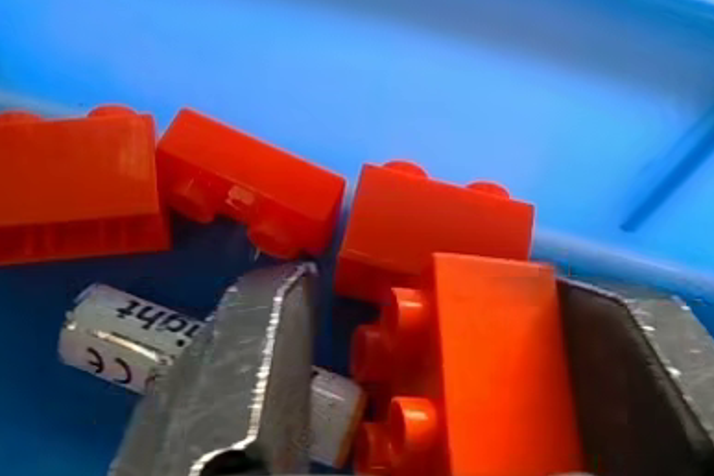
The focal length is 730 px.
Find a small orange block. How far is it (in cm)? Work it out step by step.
Position in the image: (45, 189)
Edge pixels: (50, 120), (62, 258)
Apparent span = sqrt((62 - 50)**2 + (258 - 120)**2) = 139 px
True span ~ 2.3 cm
Depth = focal length * true span / apparent span = 730 * 2.3 / 139 = 12.1 cm
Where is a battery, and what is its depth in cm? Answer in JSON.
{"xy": [119, 336], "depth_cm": 11.2}
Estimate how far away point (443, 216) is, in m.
0.124
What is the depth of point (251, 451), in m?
0.061
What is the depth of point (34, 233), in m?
0.121
